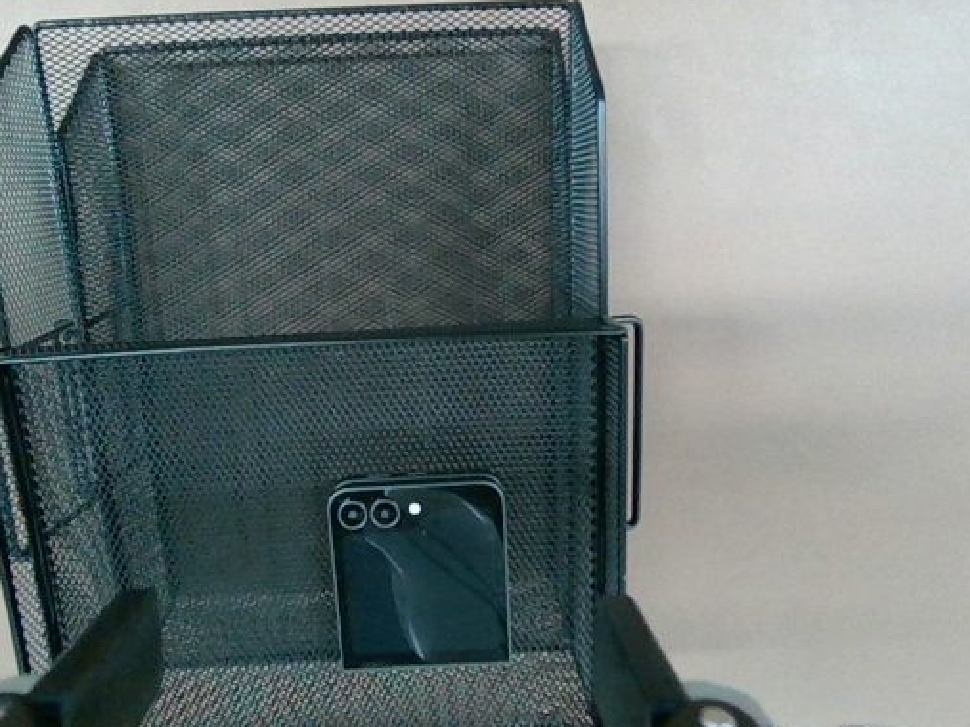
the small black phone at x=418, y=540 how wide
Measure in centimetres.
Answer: 7.0
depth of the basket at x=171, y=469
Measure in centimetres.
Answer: 43.5
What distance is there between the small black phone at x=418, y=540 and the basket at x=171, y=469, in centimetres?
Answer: 20.0
